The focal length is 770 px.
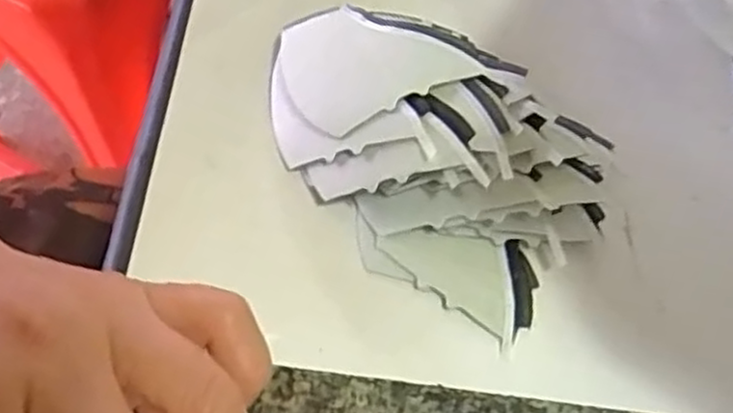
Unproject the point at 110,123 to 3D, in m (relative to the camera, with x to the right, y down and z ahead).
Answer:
(-0.264, -0.086, 0.795)

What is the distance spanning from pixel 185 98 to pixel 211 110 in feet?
0.04

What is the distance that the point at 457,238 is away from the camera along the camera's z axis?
1.019 feet

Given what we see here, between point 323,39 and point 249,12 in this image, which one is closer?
point 323,39

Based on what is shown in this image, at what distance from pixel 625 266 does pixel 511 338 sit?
59mm

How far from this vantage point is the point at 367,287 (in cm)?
30.7

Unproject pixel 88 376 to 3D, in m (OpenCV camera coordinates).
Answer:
(-0.065, 0.040, 0.181)

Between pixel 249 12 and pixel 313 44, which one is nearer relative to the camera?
pixel 313 44

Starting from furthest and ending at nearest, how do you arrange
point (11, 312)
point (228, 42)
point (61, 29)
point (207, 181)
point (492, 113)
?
point (61, 29)
point (228, 42)
point (207, 181)
point (492, 113)
point (11, 312)

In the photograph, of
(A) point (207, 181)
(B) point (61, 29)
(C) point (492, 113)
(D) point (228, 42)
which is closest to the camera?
(C) point (492, 113)

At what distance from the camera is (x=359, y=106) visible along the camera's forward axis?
0.31 m

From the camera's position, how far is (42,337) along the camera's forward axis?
0.18m

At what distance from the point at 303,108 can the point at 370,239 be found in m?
0.06

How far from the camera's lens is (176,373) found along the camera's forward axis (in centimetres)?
18.9

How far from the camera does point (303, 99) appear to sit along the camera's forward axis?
32.4cm

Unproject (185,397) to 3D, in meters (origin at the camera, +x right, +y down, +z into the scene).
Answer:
(-0.043, 0.046, 0.185)

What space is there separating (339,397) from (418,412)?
0.087ft

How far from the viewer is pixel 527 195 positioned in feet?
0.98

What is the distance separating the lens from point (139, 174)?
0.33 m

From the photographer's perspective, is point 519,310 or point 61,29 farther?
point 61,29

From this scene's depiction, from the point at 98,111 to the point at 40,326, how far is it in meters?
0.63

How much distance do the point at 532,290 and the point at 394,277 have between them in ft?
0.18

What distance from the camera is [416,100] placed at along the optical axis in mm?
298
